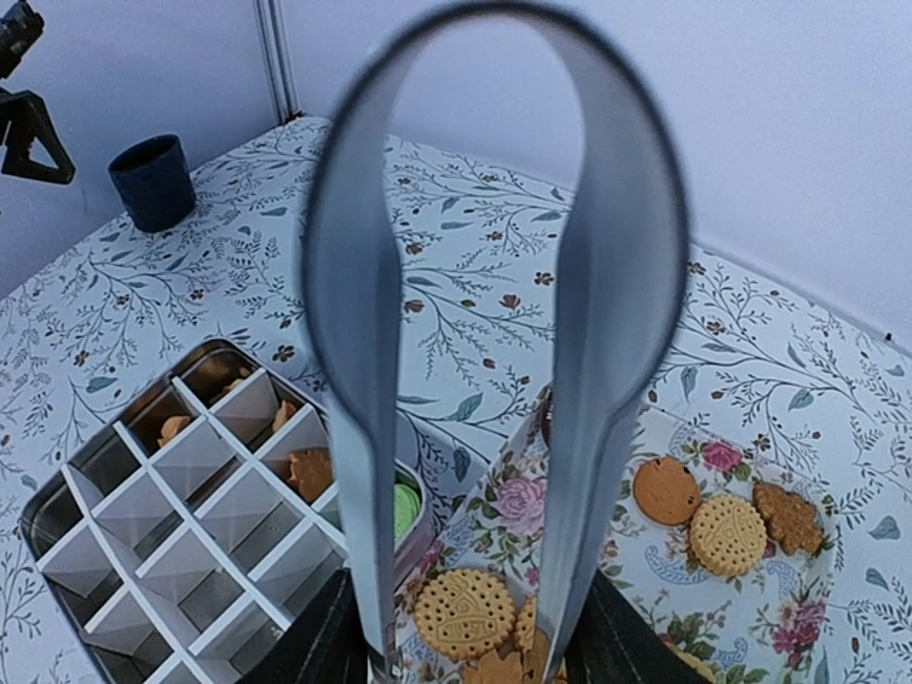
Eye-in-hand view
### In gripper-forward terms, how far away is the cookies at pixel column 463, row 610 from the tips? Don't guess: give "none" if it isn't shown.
Roughly 7.1 cm

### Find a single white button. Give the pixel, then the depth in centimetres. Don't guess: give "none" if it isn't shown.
none

